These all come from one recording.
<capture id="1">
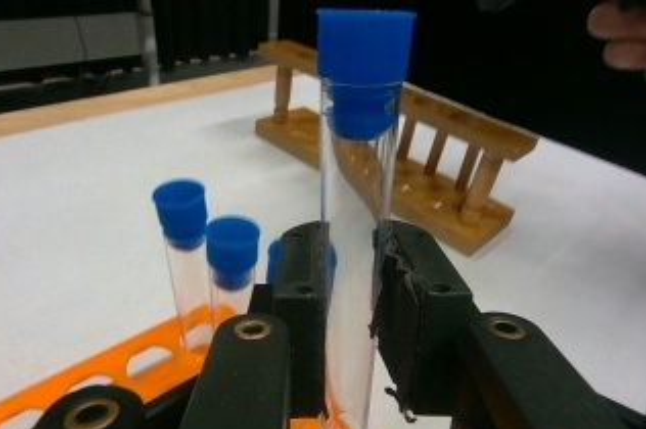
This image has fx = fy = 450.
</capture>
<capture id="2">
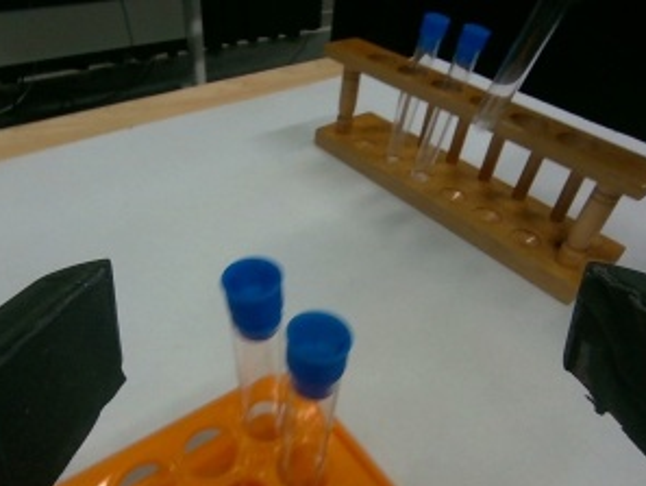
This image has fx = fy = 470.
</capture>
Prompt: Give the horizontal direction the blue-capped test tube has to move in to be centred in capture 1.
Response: Right.

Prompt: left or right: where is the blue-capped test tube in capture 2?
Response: Right.

